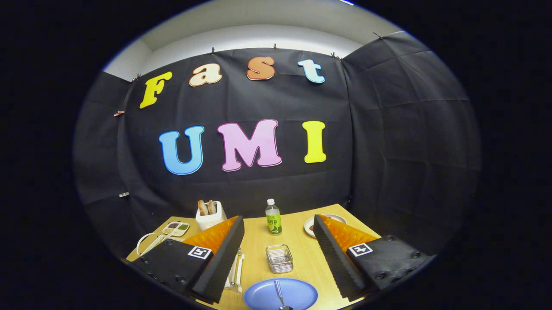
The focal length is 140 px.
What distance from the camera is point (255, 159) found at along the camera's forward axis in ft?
2.57

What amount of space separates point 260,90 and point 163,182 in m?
0.91

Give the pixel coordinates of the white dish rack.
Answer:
[235,271]

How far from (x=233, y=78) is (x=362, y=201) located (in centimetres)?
132.1

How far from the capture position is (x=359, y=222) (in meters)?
0.55

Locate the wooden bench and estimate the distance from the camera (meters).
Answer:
[302,258], 0.388 meters

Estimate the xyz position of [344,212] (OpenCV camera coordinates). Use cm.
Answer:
(36.8, 33.2, 68.7)

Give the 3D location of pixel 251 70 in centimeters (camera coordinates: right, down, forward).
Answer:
(-17.9, -67.0, 71.7)

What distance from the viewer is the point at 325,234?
0.10 meters

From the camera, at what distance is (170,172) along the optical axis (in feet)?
2.21

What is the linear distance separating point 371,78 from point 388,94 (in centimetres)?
19.3

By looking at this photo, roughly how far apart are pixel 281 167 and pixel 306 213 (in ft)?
1.13

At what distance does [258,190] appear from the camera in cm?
80.0

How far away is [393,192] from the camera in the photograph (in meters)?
0.67

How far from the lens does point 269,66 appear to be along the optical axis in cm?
74.0

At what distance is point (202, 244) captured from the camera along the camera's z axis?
75mm

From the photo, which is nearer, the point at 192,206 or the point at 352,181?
the point at 192,206

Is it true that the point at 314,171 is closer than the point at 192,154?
No

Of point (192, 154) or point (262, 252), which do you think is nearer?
point (262, 252)
